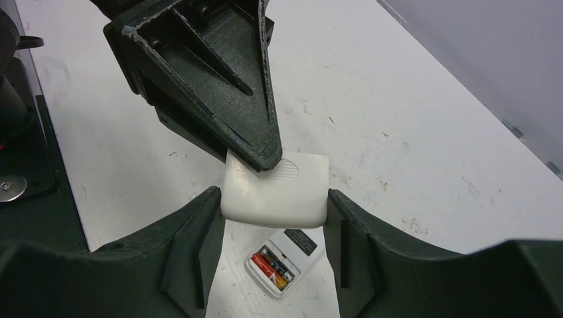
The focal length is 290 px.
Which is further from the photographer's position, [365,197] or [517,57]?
[517,57]

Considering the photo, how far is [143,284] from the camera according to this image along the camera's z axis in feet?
0.198

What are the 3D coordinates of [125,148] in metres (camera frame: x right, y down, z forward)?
(-0.182, -0.012, 0.339)

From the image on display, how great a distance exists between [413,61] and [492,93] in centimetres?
18.0

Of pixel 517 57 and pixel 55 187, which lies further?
pixel 517 57

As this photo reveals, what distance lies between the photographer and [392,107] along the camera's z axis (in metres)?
0.503

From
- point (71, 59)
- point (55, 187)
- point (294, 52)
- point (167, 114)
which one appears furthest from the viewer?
point (294, 52)

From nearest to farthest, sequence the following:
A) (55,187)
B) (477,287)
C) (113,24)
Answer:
(477,287)
(113,24)
(55,187)

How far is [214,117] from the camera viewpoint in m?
0.124

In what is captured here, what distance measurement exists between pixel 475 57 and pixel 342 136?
413 mm

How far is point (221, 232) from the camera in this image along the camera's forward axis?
0.479ft

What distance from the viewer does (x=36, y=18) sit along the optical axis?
1.358 ft

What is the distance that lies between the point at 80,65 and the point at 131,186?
204 mm

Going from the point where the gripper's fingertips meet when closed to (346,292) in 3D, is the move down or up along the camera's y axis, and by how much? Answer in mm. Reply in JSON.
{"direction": "down", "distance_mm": 30}

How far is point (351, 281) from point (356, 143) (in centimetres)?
35.7

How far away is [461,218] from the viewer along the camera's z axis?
40.9 cm

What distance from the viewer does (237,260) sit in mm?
302

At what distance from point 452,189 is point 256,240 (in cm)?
31.5

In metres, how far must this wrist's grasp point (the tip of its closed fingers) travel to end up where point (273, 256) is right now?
0.172

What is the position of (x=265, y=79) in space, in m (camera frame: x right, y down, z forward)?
(-0.006, -0.037, 0.135)

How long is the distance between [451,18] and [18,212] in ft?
2.638

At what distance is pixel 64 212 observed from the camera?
285mm

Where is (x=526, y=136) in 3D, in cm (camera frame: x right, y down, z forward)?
(50.4, -4.6, 57.9)

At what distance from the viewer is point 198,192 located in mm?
332

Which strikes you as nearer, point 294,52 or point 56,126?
point 56,126

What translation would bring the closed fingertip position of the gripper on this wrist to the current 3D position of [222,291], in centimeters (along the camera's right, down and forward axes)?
(-5.4, 11.3, 13.4)

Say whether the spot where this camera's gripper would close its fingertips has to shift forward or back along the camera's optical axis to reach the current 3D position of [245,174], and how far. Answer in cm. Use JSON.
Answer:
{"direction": "back", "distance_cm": 1.9}
